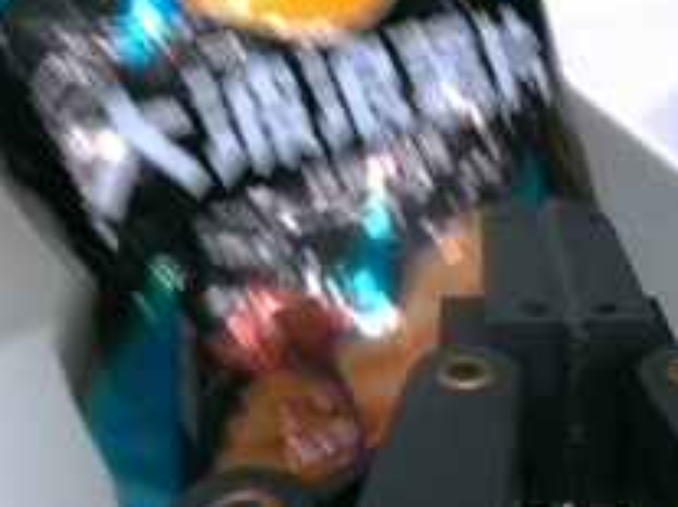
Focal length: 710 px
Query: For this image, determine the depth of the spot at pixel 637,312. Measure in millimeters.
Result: Its depth is about 76 mm.
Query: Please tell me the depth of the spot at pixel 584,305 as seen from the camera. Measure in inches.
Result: It's 3.1 in away.
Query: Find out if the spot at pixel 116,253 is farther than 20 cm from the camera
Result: no
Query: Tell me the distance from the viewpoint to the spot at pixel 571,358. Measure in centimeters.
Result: Its depth is about 7.7 cm.
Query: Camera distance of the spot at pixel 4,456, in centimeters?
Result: Roughly 23.0 cm.
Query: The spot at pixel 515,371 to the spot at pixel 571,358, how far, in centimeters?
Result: Straight line: 1.1 cm.
